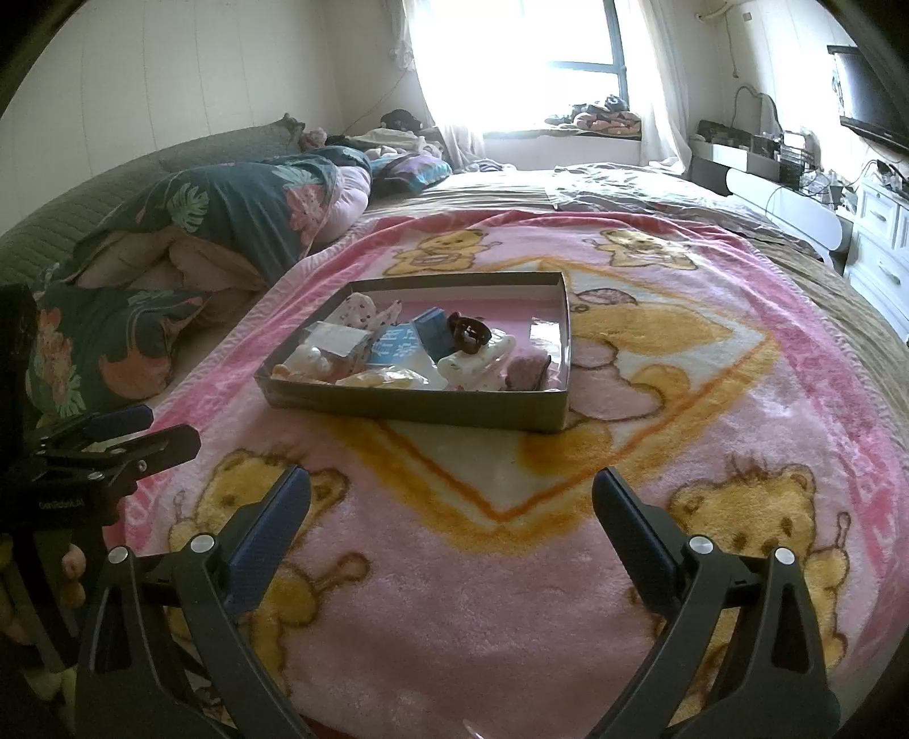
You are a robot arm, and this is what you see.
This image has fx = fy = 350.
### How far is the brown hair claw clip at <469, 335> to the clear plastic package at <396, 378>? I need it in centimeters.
Roughly 7.3 cm in a straight line.

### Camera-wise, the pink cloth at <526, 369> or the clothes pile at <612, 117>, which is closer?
The nearer one is the pink cloth.

